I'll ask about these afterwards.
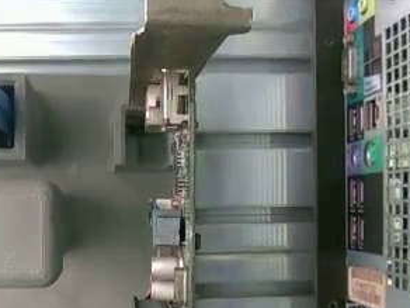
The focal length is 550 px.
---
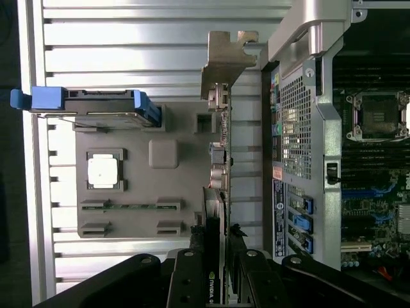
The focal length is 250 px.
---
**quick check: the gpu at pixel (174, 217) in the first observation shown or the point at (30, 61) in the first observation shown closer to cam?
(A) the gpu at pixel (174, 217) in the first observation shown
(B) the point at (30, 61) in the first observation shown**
(A)

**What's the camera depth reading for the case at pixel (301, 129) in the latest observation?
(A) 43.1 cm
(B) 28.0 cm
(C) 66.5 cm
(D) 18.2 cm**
(B)

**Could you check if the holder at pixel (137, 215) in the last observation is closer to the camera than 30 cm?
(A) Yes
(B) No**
(B)

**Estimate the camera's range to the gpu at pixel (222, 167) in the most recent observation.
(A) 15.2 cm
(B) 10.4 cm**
(A)

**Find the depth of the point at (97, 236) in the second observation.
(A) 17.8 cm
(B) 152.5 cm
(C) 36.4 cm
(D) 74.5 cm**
(C)

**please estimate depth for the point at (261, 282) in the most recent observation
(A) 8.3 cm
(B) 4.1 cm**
(A)

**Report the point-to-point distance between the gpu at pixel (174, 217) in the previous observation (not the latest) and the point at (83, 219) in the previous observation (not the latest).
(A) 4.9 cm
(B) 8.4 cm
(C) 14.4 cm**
(C)

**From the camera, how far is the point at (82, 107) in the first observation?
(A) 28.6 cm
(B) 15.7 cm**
(A)

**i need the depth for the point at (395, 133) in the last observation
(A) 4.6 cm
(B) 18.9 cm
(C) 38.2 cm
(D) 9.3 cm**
(C)

